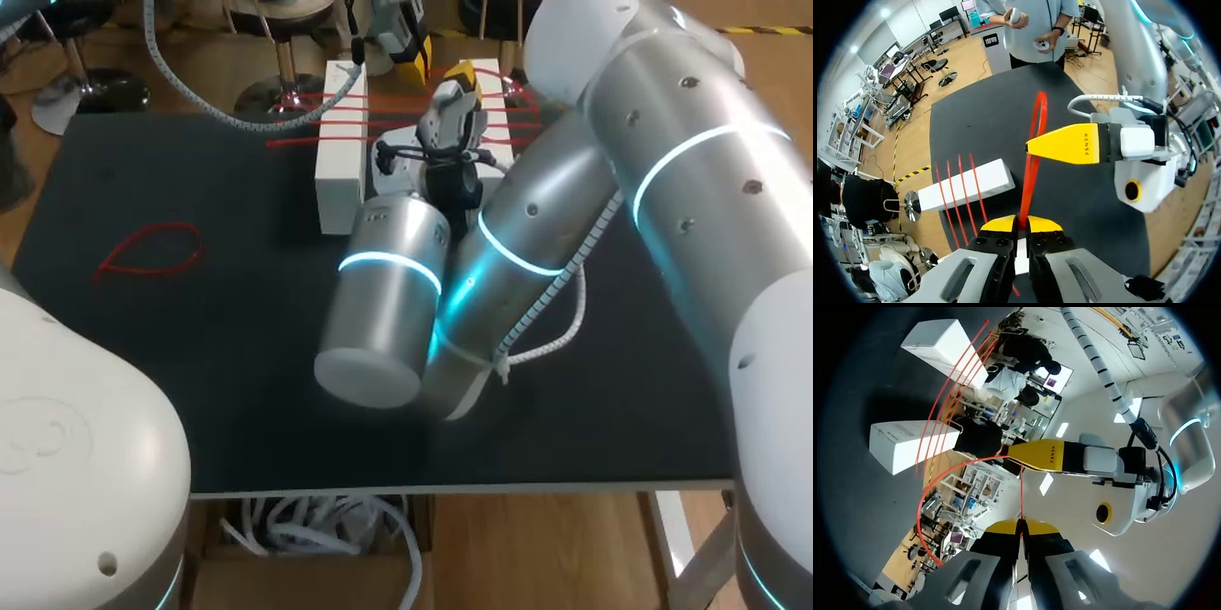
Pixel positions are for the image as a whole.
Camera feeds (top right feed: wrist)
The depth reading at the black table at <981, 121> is 50.3 centimetres.
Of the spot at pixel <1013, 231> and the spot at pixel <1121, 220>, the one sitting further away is the spot at pixel <1121, 220>.
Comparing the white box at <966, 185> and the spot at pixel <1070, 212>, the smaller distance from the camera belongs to the white box at <966, 185>.
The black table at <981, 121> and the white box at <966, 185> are 27.7 centimetres apart.
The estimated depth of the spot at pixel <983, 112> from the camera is 51.7 centimetres.
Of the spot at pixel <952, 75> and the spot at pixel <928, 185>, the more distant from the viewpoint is the spot at pixel <952, 75>.
